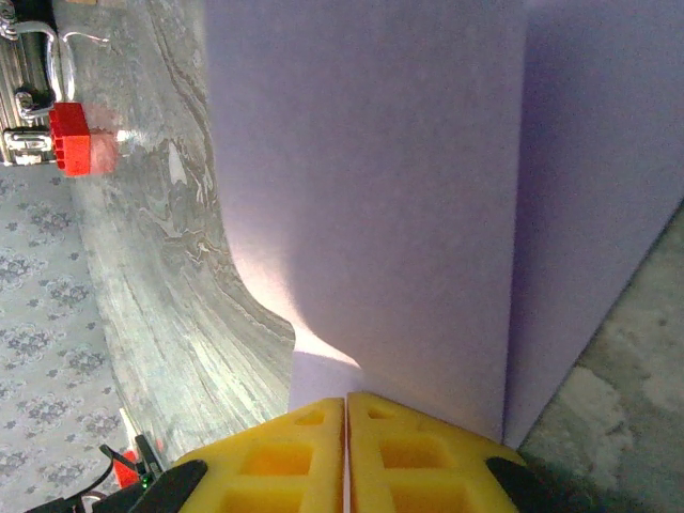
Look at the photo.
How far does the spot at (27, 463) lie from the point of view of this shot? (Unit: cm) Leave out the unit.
63.1
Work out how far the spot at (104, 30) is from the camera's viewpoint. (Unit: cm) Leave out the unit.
22.4
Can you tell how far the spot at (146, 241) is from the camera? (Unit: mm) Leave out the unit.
252
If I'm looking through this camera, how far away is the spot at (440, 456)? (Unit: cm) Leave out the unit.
6.9
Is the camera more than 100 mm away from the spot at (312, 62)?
no
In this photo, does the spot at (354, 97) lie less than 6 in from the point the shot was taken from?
yes
